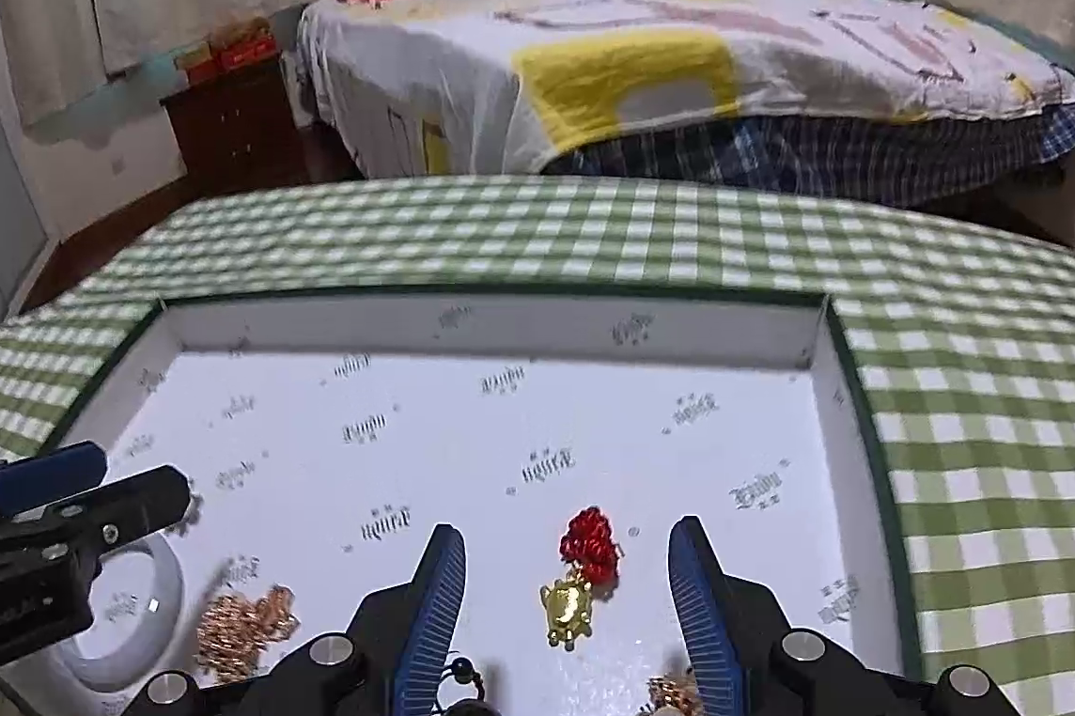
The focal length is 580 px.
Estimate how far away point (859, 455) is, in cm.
16.3
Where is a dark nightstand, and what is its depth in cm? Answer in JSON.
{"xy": [233, 124], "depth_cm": 164.4}
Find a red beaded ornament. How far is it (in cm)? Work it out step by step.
Pixel: (588, 548)
Endpoints: (576, 515), (602, 585)
Apparent size = √((602 − 576)² + (585 − 515)²) = 75 px
Actual size ≈ 2.2 cm
Depth = focal length × actual size / apparent size = 580 × 2.2 / 75 = 17.0 cm
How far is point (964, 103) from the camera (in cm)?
64.7
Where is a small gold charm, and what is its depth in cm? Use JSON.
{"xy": [568, 599], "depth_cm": 15.9}
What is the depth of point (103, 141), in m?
1.618
